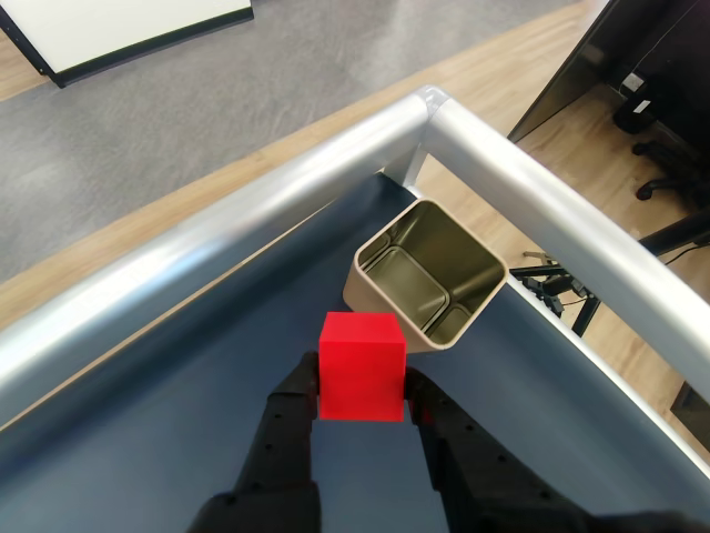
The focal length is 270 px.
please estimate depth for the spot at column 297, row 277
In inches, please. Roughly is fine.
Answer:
8 in
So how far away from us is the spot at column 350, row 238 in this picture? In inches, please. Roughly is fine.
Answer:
9 in
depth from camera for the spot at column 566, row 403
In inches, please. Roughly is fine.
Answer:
8 in
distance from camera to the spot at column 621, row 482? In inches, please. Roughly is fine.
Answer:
8 in
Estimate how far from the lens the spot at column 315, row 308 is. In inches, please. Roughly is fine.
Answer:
8 in
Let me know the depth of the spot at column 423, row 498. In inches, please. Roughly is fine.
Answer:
8 in
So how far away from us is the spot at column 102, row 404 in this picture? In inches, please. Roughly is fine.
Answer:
7 in
